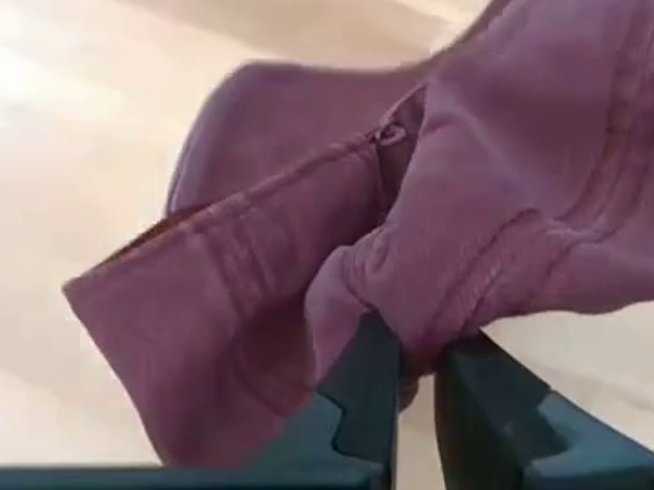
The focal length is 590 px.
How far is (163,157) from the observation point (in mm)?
292

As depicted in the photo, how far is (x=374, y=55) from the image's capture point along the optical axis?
0.29m

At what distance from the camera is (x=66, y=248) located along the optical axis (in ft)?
0.95

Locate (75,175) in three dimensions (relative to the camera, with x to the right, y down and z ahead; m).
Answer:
(-0.122, -0.034, 0.297)

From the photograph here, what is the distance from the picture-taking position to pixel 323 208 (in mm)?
152

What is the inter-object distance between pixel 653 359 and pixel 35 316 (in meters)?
0.28

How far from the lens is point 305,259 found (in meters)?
0.15

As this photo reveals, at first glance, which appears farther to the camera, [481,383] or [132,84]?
[132,84]

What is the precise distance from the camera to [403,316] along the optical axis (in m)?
0.10

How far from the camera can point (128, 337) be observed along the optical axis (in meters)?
0.15

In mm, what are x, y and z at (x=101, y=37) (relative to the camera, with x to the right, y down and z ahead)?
(-116, -107, 311)

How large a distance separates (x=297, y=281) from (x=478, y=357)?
0.243 ft

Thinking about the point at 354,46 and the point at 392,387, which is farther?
the point at 354,46

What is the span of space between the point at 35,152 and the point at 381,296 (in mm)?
256

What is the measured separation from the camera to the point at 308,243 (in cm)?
15.1

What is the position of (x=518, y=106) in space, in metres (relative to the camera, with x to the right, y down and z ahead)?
(0.039, -0.028, 0.117)

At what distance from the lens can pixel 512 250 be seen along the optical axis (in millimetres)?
99

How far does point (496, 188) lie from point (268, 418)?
0.265 ft

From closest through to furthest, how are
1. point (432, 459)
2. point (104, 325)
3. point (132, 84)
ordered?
point (104, 325) → point (432, 459) → point (132, 84)

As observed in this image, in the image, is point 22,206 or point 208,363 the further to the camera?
point 22,206

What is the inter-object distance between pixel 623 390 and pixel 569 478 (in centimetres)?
22.1

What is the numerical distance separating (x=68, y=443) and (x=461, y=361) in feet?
0.78

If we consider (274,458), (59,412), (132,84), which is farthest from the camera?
(132,84)
